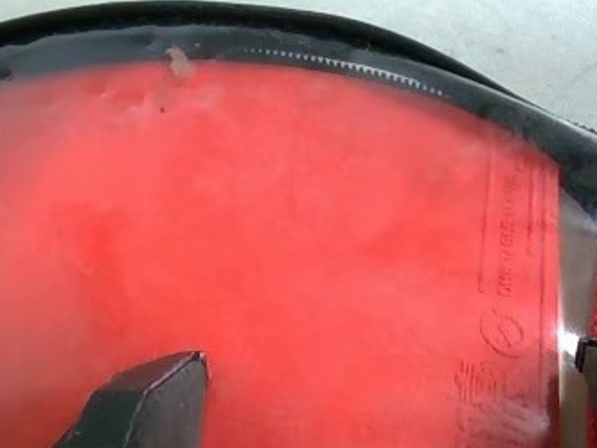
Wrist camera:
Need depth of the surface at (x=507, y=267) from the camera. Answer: I'd estimate 121 mm.
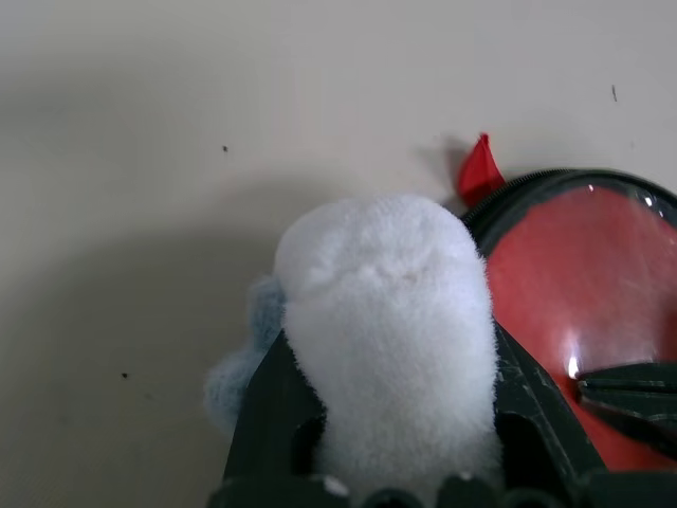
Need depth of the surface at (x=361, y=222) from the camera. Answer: I'd estimate 76 mm.
